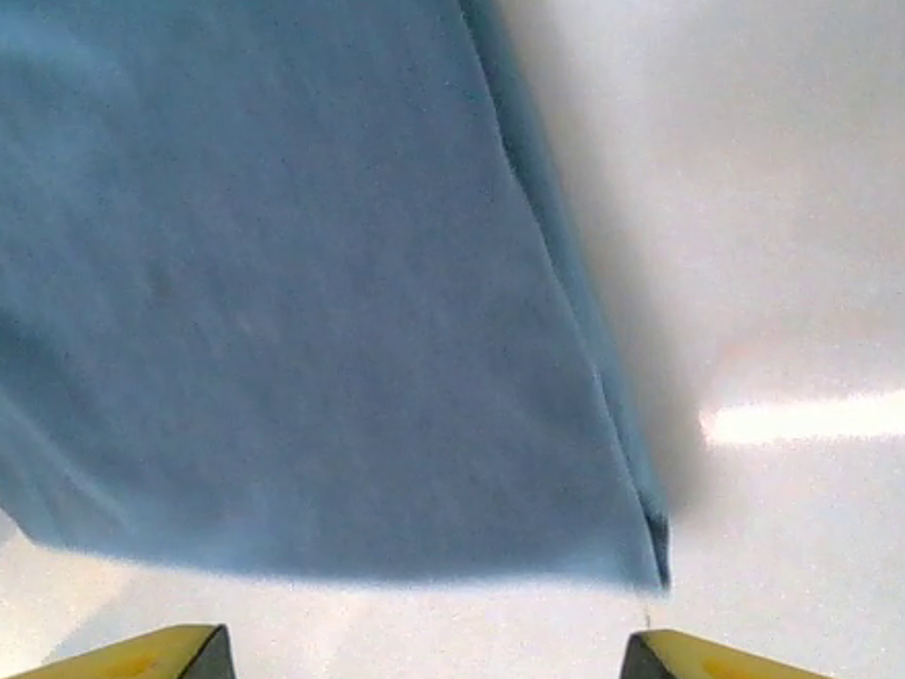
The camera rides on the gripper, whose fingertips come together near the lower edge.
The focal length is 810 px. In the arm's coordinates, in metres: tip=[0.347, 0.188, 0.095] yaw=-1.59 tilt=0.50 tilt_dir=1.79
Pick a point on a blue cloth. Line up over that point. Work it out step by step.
Blue cloth: pixel (165, 171)
Going straight down, the gripper lands at: (621, 358)
Error right in the image: about -0.099 m
Error up in the image: about 0.022 m
Image right, in the arm's axes = (cos(yaw), sin(yaw)) = (cos(-1.59), sin(-1.59)) = (-0.019, -1.000)
Image up, in the arm's axes = (-sin(yaw), cos(yaw)) = (1.000, -0.019)
Move = error right * image right + error up * image up = -0.099 * (-0.019, -1.000) + 0.022 * (1.000, -0.019) = (0.024, 0.099) m
New position = tip + move = (0.347, 0.188) + (0.024, 0.099) = (0.371, 0.287) m
Distance to move = sqrt(0.024^2 + 0.099^2) = 0.102 m
Lined up already (within 0.02 m)? 0.102 >= 0.02, so no
